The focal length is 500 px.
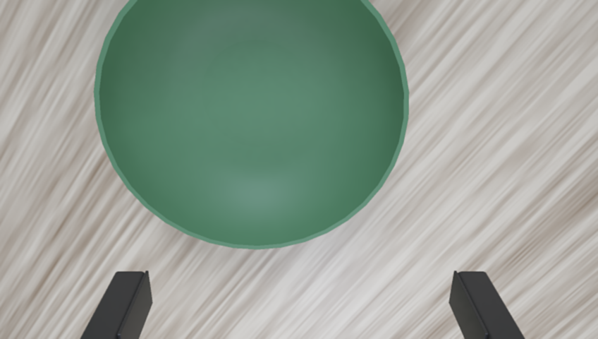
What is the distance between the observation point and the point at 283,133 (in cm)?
33.8

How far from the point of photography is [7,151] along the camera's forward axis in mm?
341

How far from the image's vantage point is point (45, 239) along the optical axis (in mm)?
371

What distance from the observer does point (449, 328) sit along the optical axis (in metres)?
0.421

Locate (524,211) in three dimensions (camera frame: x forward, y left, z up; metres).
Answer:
(0.376, -0.171, -0.032)

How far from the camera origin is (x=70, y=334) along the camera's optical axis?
1.343 feet

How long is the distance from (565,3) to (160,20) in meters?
0.250

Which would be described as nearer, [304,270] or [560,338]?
[304,270]

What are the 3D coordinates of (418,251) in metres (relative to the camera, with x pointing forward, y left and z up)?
(0.387, -0.093, -0.064)

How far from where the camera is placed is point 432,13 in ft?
1.026

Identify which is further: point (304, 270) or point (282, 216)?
point (304, 270)

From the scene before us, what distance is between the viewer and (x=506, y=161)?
14.08 inches

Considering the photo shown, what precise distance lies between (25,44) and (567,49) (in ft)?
1.140

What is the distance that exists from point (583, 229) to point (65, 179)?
388 mm

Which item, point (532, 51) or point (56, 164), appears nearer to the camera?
point (532, 51)

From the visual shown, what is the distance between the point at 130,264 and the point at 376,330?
20.8cm

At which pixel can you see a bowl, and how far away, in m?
(252, 114), 0.332 m

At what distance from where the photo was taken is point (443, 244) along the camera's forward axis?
15.19 inches
